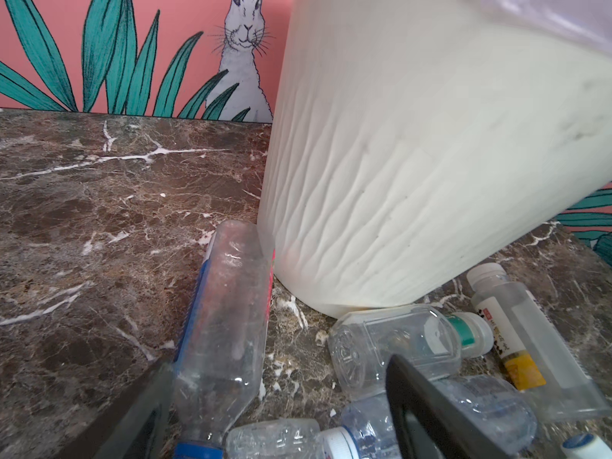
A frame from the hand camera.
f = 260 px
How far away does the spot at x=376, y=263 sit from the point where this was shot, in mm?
204 millimetres

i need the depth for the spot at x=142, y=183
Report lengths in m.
0.306 metres

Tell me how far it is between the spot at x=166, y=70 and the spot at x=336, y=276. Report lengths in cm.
40.6 centimetres

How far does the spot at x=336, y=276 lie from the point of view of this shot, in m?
0.229 metres

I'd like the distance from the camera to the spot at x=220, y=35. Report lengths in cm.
38.6 centimetres

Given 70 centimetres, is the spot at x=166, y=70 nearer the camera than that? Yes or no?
Yes

